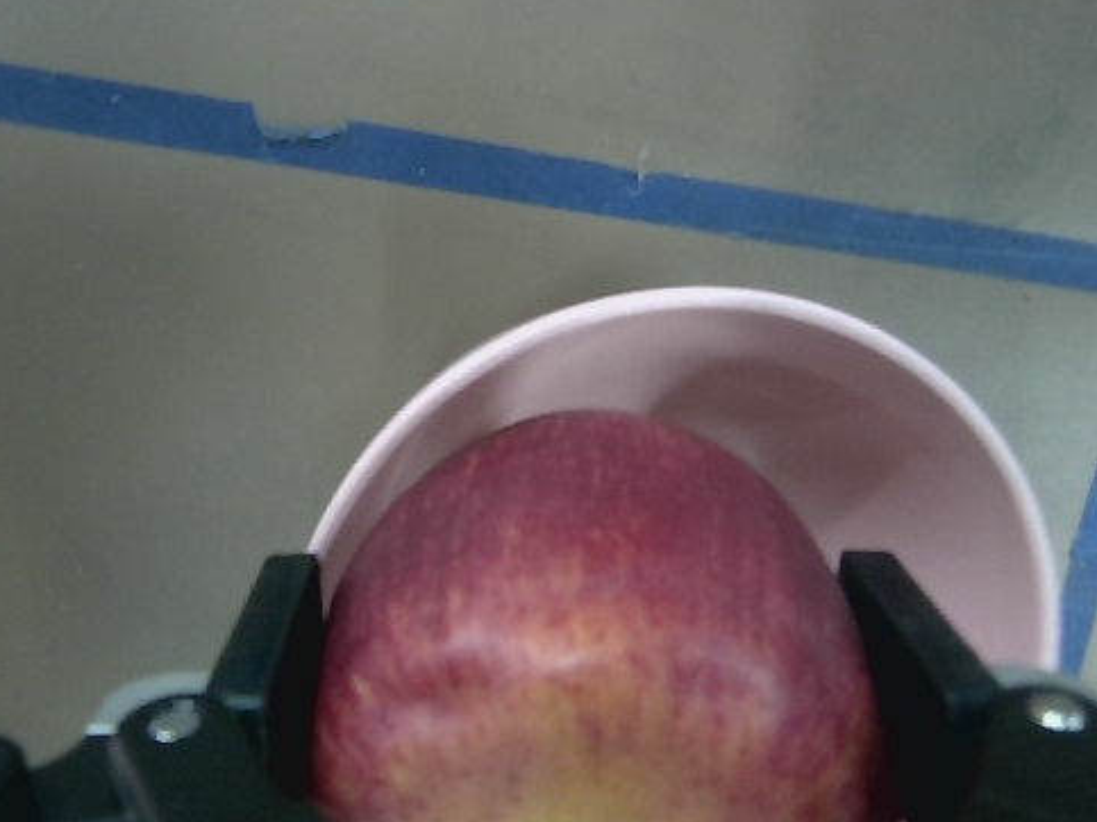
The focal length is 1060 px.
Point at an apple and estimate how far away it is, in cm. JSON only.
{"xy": [596, 682], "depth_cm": 11.3}
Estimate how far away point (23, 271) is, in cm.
18.7
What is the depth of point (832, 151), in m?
0.203
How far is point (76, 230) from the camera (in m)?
0.186
